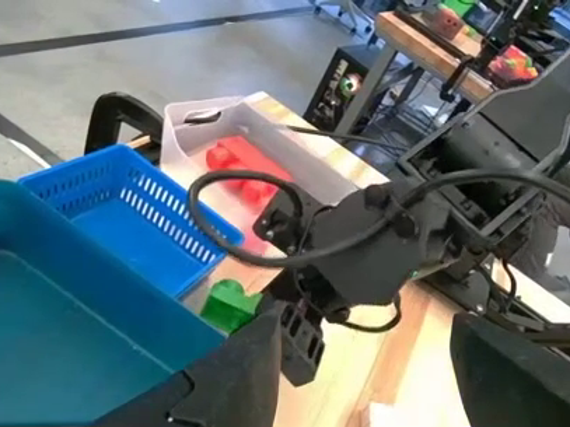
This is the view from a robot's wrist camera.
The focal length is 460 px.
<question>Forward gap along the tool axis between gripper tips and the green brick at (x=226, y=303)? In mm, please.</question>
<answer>About 262 mm.</answer>
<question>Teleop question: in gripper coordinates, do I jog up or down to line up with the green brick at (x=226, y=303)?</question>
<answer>It's down.</answer>
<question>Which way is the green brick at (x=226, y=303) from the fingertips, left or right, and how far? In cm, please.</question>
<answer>From here, 10.3 cm to the left.</answer>
